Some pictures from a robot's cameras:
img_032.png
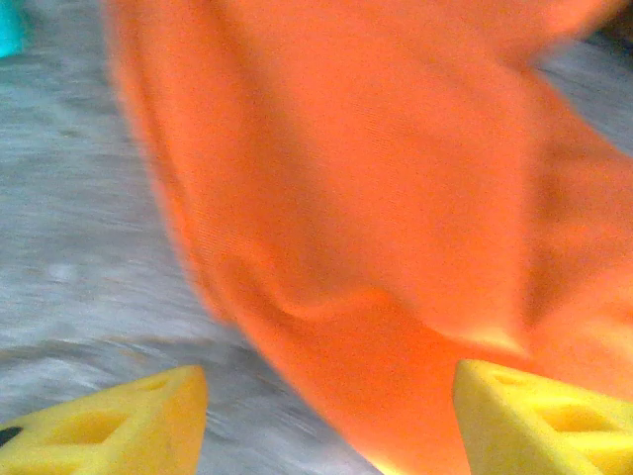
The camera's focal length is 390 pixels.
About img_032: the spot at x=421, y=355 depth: 0.219 m.
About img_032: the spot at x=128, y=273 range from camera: 0.215 m.
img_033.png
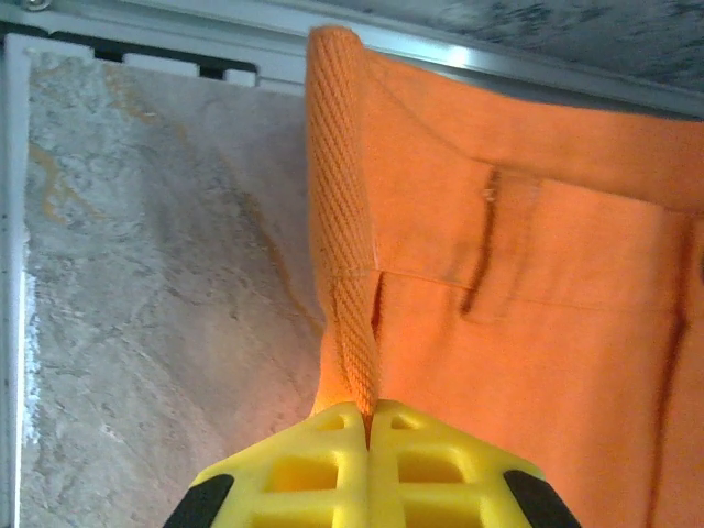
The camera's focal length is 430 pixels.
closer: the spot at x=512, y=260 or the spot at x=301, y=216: The spot at x=301, y=216.
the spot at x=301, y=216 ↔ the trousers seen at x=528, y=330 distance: 0.097 m.
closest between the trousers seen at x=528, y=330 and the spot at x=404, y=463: The spot at x=404, y=463.
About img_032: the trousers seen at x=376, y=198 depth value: 0.188 m.
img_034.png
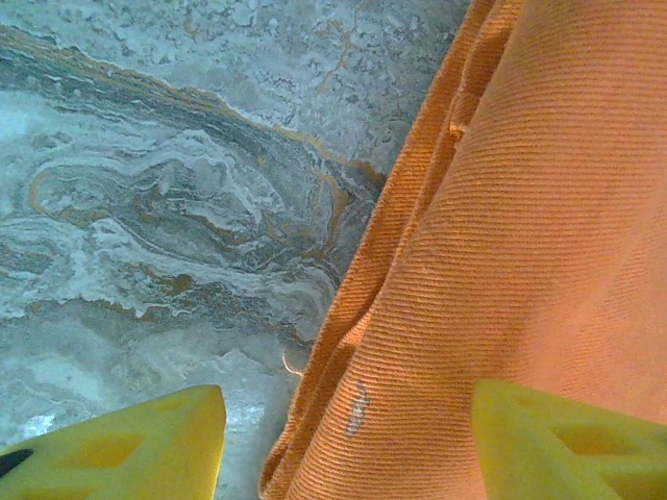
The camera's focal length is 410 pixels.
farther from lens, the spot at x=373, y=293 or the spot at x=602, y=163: The spot at x=373, y=293.
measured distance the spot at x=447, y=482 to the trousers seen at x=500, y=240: 0.064 m.
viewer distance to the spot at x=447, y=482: 0.104 m.
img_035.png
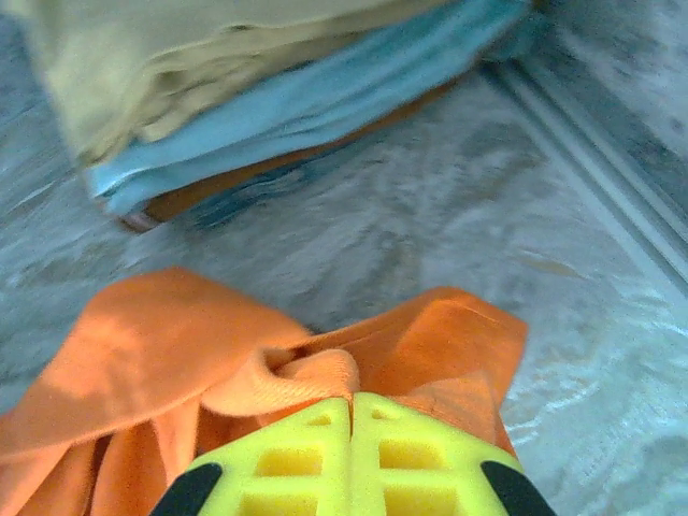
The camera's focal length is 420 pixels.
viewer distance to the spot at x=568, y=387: 0.295 m.
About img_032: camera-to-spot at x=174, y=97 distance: 0.207 m.
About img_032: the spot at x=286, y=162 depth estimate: 0.195 m.
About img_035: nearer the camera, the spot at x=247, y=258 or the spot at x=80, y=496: The spot at x=80, y=496.
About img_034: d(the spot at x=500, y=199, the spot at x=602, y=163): 0.024 m.
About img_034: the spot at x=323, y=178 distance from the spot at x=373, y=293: 0.037 m.
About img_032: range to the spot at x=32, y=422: 0.066 m.
